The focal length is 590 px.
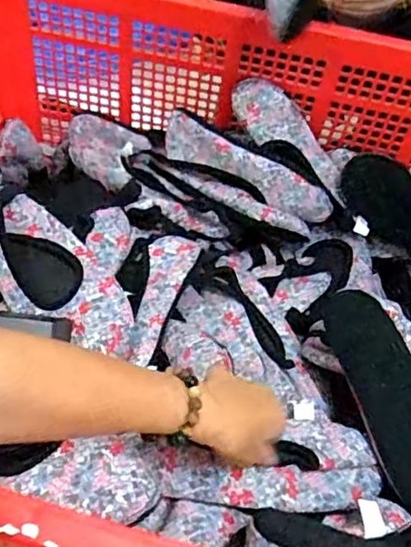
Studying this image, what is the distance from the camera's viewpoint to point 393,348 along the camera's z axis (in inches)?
25.10

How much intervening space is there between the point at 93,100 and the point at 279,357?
0.51 m

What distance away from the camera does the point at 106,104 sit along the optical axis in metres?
0.93

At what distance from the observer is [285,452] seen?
0.57 m

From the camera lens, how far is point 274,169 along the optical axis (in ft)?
2.71

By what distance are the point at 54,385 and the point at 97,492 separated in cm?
13.6

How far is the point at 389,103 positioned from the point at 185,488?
0.60 m

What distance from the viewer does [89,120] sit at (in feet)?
3.05

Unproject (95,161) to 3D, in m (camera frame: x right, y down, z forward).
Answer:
(-0.163, -0.164, 0.858)

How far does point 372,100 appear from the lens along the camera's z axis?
0.84 meters

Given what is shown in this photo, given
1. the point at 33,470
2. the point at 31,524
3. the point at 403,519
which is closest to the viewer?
the point at 31,524

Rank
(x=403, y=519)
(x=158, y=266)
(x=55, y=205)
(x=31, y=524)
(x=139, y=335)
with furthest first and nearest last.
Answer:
(x=55, y=205) → (x=158, y=266) → (x=139, y=335) → (x=403, y=519) → (x=31, y=524)

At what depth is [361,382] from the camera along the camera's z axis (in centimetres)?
66.0

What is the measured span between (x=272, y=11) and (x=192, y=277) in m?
0.33

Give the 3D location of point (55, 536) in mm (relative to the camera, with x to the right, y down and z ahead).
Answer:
(-89, 155, 350)

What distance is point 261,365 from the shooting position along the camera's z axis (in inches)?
26.84

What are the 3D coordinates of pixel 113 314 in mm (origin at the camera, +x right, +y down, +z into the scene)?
(-102, 45, 652)

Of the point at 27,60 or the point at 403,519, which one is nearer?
the point at 403,519

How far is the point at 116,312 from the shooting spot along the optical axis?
0.65 metres

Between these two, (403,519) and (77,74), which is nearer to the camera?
(403,519)

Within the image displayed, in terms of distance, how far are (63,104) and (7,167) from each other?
13.6 centimetres

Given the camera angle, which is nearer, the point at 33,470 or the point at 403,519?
the point at 33,470

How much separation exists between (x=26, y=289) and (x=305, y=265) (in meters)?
0.37
